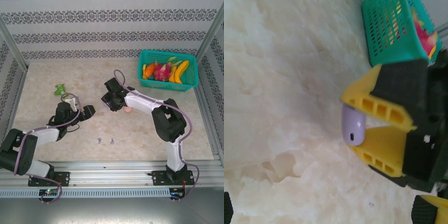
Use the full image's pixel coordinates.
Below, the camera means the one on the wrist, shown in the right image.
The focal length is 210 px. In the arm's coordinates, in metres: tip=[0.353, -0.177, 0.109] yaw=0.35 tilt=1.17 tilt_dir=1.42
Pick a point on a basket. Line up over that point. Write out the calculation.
Basket: at (395, 29)
Going straight down, the gripper lands at: (224, 215)
Offset right in the picture ~ 0.214 m
Offset up in the picture ~ 0.338 m
Picture right, in the arm's axes = (cos(yaw), sin(yaw)) = (cos(0.35), sin(0.35)) = (0.939, 0.343)
Picture up, in the arm's axes = (-sin(yaw), cos(yaw)) = (-0.343, 0.939)
Move = offset right * picture right + offset up * picture up = 0.214 * (0.939, 0.343) + 0.338 * (-0.343, 0.939) = (0.085, 0.391) m
Target = tip + move = (0.353, -0.177) + (0.085, 0.391) = (0.438, 0.214) m
Length of the move = sqrt(0.085**2 + 0.391**2) = 0.400 m
Lined up before moving (within 0.02 m)? 0.400 >= 0.02, so no
